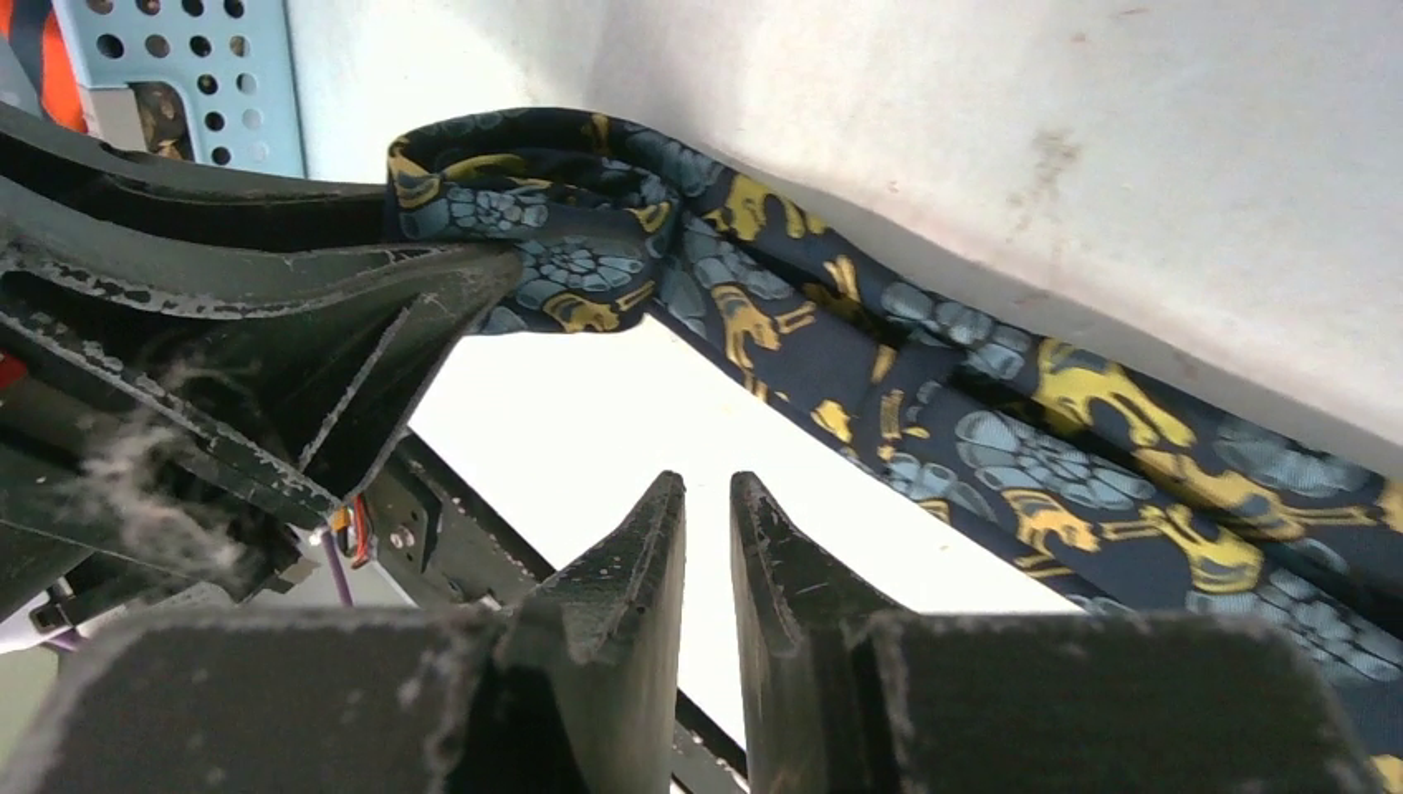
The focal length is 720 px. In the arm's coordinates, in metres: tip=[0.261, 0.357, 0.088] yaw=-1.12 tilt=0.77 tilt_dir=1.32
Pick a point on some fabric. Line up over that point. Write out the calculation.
Fabric: pixel (1147, 500)
Where the gripper would land: (846, 383)
Gap right in the picture: about 0.076 m
Gap up in the picture: about -0.013 m
Picture right, in the arm's axes = (cos(yaw), sin(yaw)) = (cos(-1.12), sin(-1.12)) = (0.436, -0.900)
Picture up, in the arm's axes = (-sin(yaw), cos(yaw)) = (0.900, 0.436)
Move = gap right * picture right + gap up * picture up = 0.076 * (0.436, -0.900) + (-0.013) * (0.900, 0.436) = (0.021, -0.074) m
Target = tip + move = (0.261, 0.357) + (0.021, -0.074) = (0.282, 0.283) m
Distance to move = sqrt(0.021^2 + (-0.074)^2) = 0.077 m
Already lined up (within 0.02 m)? 0.077 >= 0.02, so no
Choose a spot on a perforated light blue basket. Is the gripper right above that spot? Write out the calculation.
Perforated light blue basket: pixel (197, 45)
Where the gripper would land: (846, 383)
Gap right in the picture: about -0.281 m
Gap up in the picture: about 0.094 m
Picture right, in the arm's axes = (cos(yaw), sin(yaw)) = (cos(-1.12), sin(-1.12)) = (0.436, -0.900)
Picture up, in the arm's axes = (-sin(yaw), cos(yaw)) = (0.900, 0.436)
Move = gap right * picture right + gap up * picture up = -0.281 * (0.436, -0.900) + 0.094 * (0.900, 0.436) = (-0.038, 0.294) m
Target = tip + move = (0.261, 0.357) + (-0.038, 0.294) = (0.223, 0.651) m
Distance to move = sqrt((-0.038)^2 + 0.294^2) = 0.296 m
Lined up (within 0.02 m)? 0.296 >= 0.02, so no
